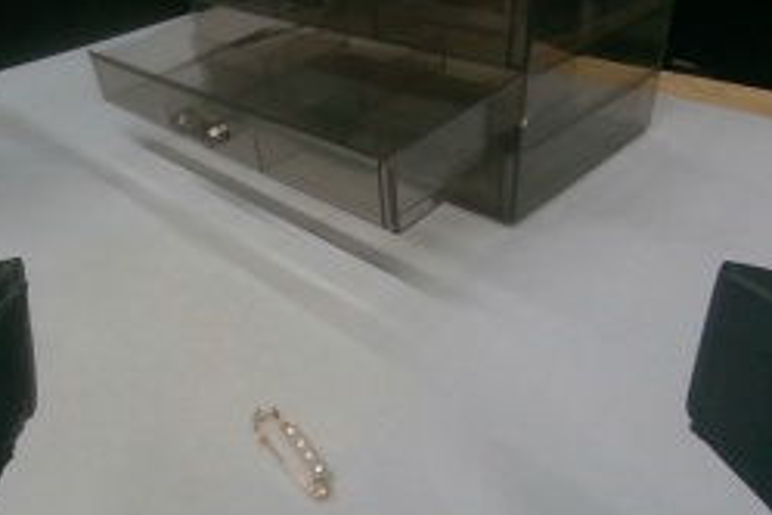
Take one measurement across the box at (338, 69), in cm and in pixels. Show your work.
Real span ≈ 29.2 cm
Edge pixels: (94, 59), (651, 84)
Apparent span = √((651 − 94)² + (84 − 59)²) = 558 px
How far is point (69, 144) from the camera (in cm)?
42.7
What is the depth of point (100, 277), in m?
0.298
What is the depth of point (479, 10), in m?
0.266
